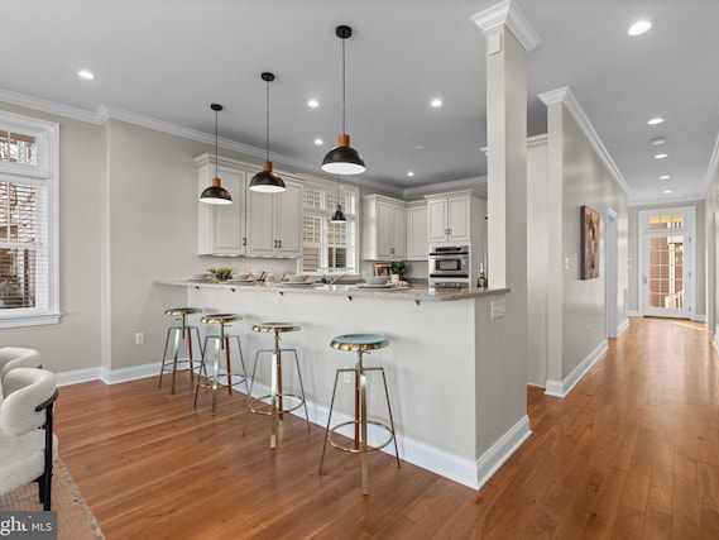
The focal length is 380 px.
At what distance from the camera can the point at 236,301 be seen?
13.4 ft

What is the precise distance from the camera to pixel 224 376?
162 inches

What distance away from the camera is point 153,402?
360cm

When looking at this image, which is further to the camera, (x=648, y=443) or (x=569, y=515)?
(x=648, y=443)

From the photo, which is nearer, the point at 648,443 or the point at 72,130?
the point at 648,443

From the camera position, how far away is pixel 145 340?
4.48 m

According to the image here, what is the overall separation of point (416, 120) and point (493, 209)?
2280mm

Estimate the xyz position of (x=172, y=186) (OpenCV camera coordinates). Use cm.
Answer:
(-223, -100, 468)

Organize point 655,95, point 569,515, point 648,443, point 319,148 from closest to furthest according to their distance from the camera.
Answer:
point 569,515 → point 648,443 → point 655,95 → point 319,148

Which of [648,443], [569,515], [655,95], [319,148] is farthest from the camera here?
[319,148]

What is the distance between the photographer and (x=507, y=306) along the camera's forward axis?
2.55 meters

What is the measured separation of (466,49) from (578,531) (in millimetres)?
3141

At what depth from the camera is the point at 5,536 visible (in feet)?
5.11

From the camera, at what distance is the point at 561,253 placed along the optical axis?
12.1 ft

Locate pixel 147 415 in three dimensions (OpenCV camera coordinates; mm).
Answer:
(-1784, 1226, 3300)

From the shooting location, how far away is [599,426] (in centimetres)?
293

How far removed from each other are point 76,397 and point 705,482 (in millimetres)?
4965

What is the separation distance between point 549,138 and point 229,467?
387 centimetres

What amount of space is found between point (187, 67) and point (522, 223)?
3054 millimetres

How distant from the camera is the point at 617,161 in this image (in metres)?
5.83

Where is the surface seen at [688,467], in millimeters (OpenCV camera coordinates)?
(2048, 1228, 2301)

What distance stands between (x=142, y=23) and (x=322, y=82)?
4.66ft

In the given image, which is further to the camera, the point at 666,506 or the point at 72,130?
the point at 72,130
